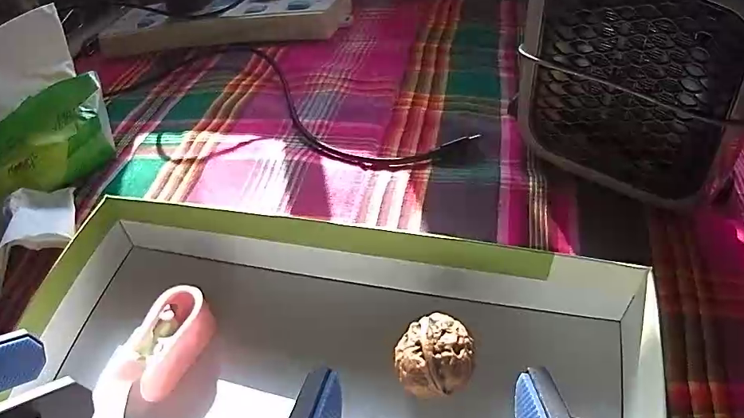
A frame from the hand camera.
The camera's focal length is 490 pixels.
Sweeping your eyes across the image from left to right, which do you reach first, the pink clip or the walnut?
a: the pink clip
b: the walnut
a
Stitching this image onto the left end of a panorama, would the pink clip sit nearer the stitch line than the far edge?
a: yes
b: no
b
